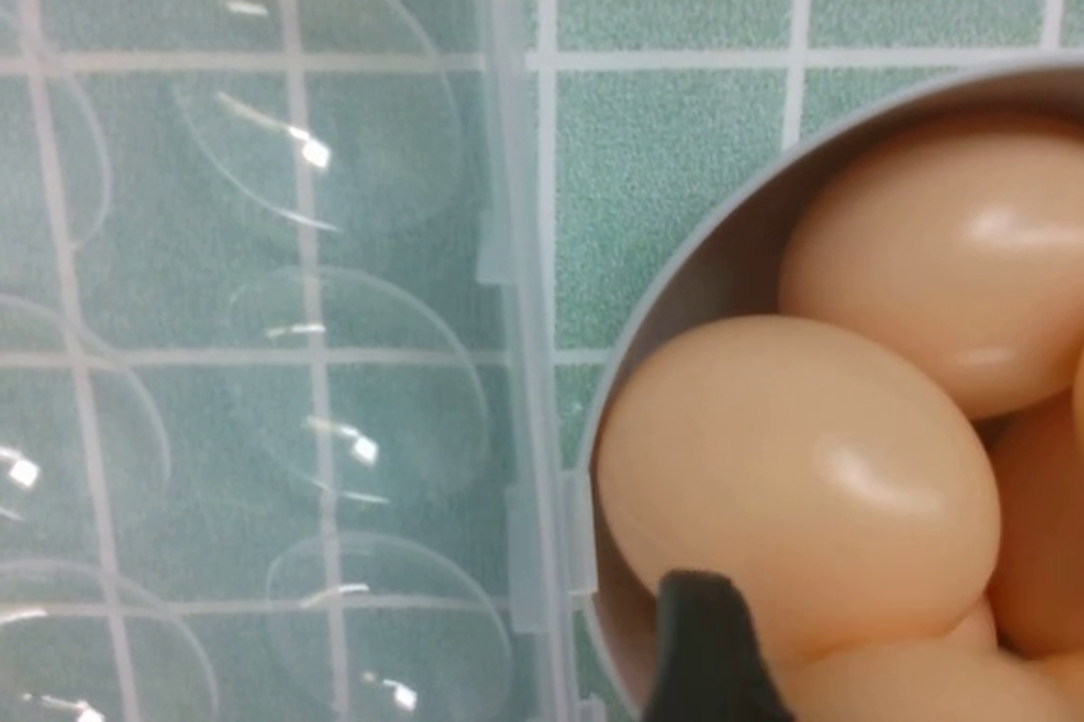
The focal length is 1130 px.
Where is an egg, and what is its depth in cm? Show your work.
Pixel: (970, 245)
Endpoints: (906, 356), (1040, 116)
Size in the image = sqrt((1040 - 906)^2 + (356 - 116)^2) = 275 px
True size: about 3.6 cm
Depth = focal length * true size / size in the image = 1130 * 3.6 / 275 = 14.8 cm
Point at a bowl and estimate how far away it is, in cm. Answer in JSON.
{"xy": [720, 274], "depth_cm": 17.8}
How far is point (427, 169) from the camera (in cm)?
17.9
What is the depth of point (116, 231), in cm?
18.4
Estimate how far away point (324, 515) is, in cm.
20.0
